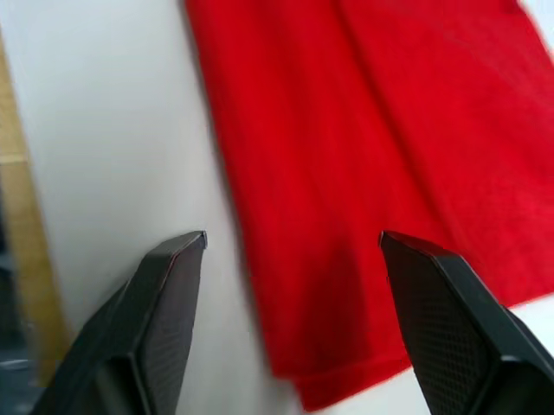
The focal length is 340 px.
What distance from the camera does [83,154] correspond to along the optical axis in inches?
3.98

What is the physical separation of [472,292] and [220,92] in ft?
0.324

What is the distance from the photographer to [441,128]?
0.150m

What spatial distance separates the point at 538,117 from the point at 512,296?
107 millimetres

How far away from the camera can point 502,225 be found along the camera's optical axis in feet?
0.453

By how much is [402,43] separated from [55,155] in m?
0.155

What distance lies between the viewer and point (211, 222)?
0.106m

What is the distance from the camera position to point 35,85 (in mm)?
103

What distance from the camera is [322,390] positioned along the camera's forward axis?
0.305 feet

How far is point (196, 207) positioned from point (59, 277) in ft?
0.135

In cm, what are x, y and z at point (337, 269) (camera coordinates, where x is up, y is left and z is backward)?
(-2.0, -1.9, -10.8)

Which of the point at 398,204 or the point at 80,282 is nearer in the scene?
the point at 80,282

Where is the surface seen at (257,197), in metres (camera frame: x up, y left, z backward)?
(0.002, 0.006, -0.109)

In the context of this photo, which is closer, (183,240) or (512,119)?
(183,240)

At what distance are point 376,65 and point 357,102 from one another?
0.025m

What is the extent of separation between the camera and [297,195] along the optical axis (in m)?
0.112

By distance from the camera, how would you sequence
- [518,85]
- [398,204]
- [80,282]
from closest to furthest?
[80,282], [398,204], [518,85]

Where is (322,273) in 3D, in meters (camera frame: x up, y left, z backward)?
(-0.021, -0.014, -0.105)

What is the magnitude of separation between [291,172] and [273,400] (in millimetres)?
69

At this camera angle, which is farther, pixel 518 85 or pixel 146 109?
pixel 518 85

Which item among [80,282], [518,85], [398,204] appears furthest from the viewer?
[518,85]

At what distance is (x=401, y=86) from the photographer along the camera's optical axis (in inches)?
5.95

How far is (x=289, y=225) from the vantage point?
10.8 centimetres
